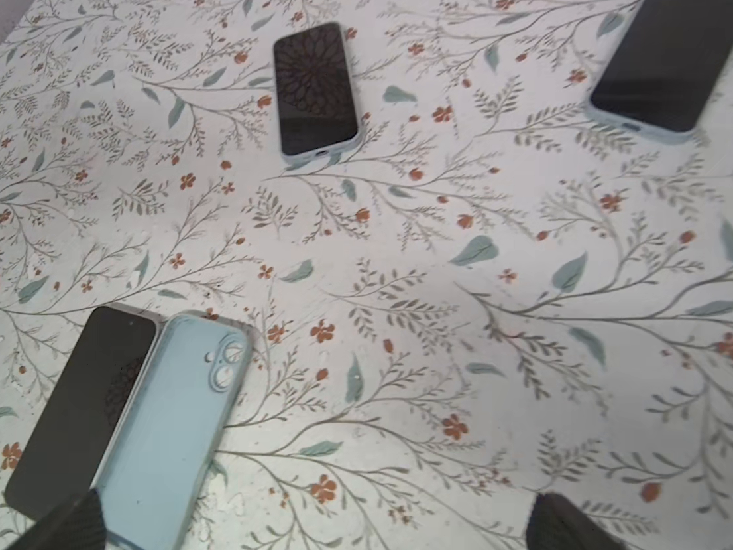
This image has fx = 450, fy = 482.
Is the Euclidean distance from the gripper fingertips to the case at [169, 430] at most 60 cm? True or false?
True

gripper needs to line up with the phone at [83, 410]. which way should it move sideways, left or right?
left

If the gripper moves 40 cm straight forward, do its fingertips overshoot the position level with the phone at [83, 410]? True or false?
True

